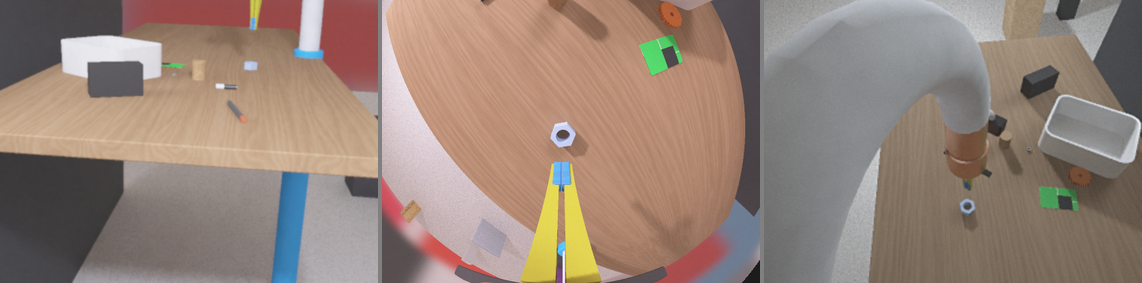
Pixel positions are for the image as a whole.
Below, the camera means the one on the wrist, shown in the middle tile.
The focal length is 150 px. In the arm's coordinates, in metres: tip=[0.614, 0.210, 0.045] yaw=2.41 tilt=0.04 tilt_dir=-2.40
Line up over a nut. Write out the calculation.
Nut: at (564, 140)
Spot straight below the gripper: (561, 130)
Gap right in the image ~ 0.005 m
Gap up in the image ~ -0.013 m
Image right, in the arm's axes = (cos(yaw), sin(yaw)) = (cos(2.41), sin(2.41)) = (-0.744, 0.668)
Image up, in the arm's axes = (-sin(yaw), cos(yaw)) = (-0.668, -0.744)
Move = gap right * image right + gap up * image up = 0.005 * (-0.744, 0.668) + (-0.013) * (-0.668, -0.744) = (0.005, 0.013) m
New position = tip + move = (0.614, 0.210) + (0.005, 0.013) = (0.619, 0.223) m
Distance to move = sqrt(0.005**2 + 0.013**2) = 0.014 m
Already lined up (within 0.02 m)? 0.014 < 0.02, so yes
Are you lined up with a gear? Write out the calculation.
Gear: at (669, 15)
Spot straight below the gripper: (561, 130)
Gap right in the image ~ 0.191 m
Gap up in the image ~ 0.213 m
Image right, in the arm's axes = (cos(yaw), sin(yaw)) = (cos(2.41), sin(2.41)) = (-0.744, 0.668)
Image up, in the arm's axes = (-sin(yaw), cos(yaw)) = (-0.668, -0.744)
Move = gap right * image right + gap up * image up = 0.191 * (-0.744, 0.668) + 0.213 * (-0.668, -0.744) = (-0.284, -0.031) m
New position = tip + move = (0.614, 0.210) + (-0.284, -0.031) = (0.330, 0.179) m
Distance to move = sqrt((-0.284)**2 + (-0.031)**2) = 0.286 m
Lined up (within 0.02 m)? 0.286 >= 0.02, so no
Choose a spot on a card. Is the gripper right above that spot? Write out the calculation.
Card: at (661, 54)
Spot straight below the gripper: (561, 130)
Gap right in the image ~ 0.167 m
Gap up in the image ~ 0.134 m
Image right, in the arm's axes = (cos(yaw), sin(yaw)) = (cos(2.41), sin(2.41)) = (-0.744, 0.668)
Image up, in the arm's axes = (-sin(yaw), cos(yaw)) = (-0.668, -0.744)
Move = gap right * image right + gap up * image up = 0.167 * (-0.744, 0.668) + 0.134 * (-0.668, -0.744) = (-0.214, 0.012) m
New position = tip + move = (0.614, 0.210) + (-0.214, 0.012) = (0.400, 0.222) m
Distance to move = sqrt((-0.214)**2 + 0.012**2) = 0.214 m
Lined up (within 0.02 m)? 0.214 >= 0.02, so no
